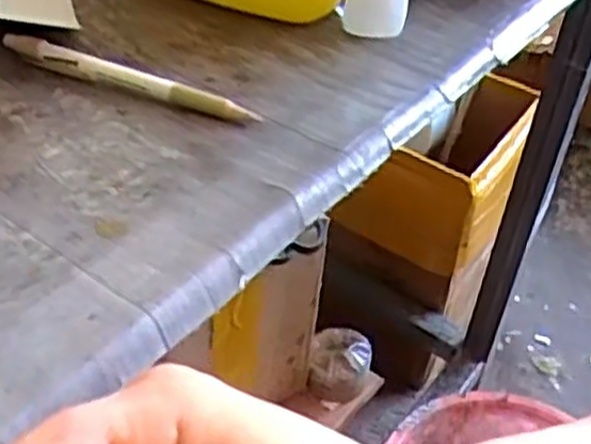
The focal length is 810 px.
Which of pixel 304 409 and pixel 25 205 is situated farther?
pixel 304 409

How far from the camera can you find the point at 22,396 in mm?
263

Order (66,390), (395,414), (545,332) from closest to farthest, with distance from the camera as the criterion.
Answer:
(66,390), (395,414), (545,332)

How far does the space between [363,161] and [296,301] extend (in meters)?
0.607

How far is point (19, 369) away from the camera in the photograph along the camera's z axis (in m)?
0.270

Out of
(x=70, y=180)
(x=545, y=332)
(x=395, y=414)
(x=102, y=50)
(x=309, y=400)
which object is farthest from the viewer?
(x=545, y=332)

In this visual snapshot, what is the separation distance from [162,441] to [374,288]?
1086 millimetres

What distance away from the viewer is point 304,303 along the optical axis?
3.193 feet

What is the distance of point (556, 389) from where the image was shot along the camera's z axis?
4.463ft

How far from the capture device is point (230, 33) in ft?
1.454

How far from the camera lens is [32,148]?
0.355m

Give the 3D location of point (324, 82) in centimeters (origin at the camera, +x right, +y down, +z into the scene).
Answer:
(1.5, -7.2, 41.8)

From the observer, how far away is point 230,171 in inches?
13.85

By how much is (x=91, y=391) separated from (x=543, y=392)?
3.967 ft

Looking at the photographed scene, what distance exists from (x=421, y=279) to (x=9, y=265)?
0.918 metres

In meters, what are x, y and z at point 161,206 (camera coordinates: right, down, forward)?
(-0.055, -0.006, 0.334)

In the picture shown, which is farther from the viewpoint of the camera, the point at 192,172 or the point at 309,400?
the point at 309,400

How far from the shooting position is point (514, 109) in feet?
4.069

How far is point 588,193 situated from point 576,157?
0.432 ft

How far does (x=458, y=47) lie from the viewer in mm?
447

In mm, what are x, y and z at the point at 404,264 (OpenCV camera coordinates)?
(156, 60, 1169)

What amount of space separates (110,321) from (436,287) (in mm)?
926

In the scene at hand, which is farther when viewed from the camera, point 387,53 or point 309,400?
point 309,400
